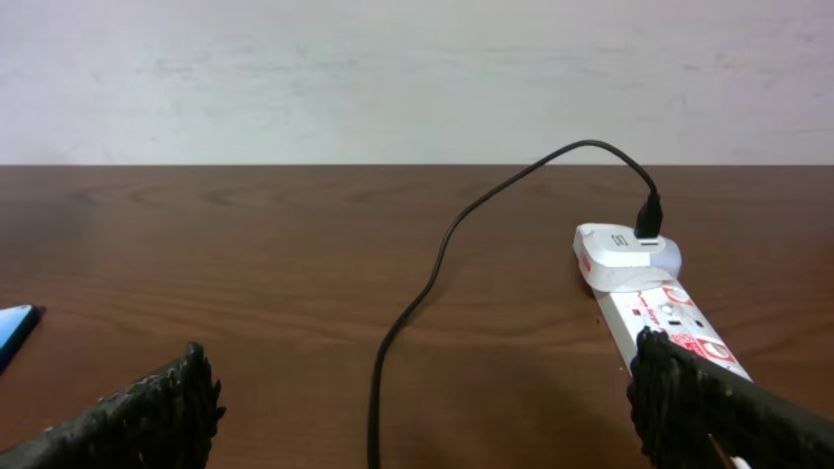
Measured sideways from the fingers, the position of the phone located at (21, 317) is 0.332 meters to the left.
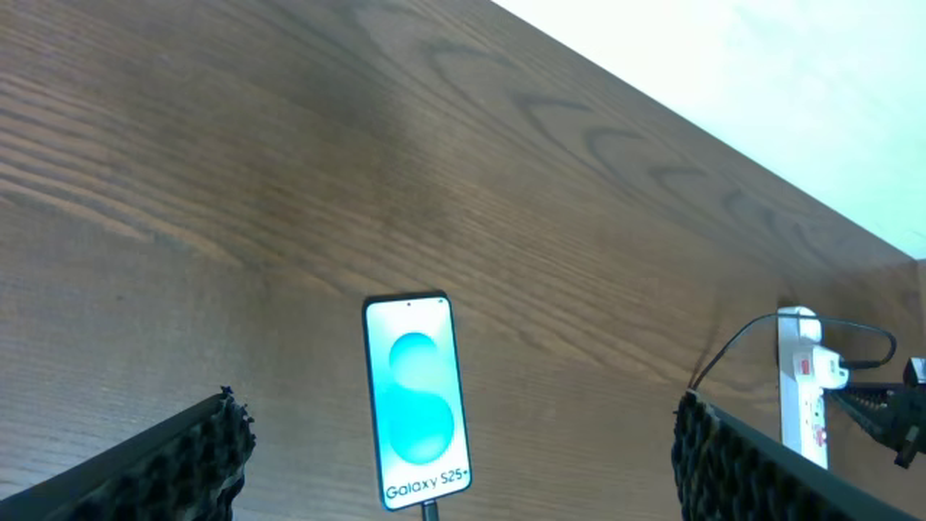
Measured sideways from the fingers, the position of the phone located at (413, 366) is 0.043 meters to the left.
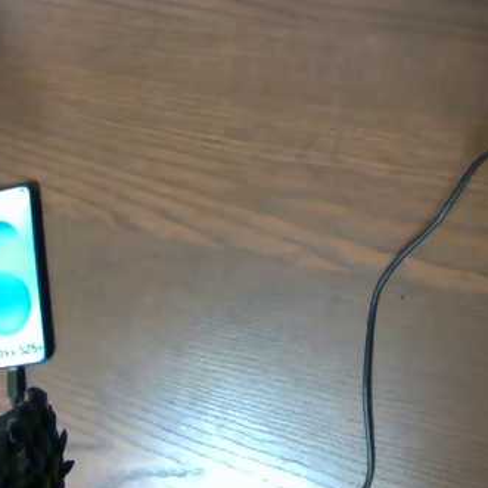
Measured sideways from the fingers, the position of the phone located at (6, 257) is 0.241 meters to the left.
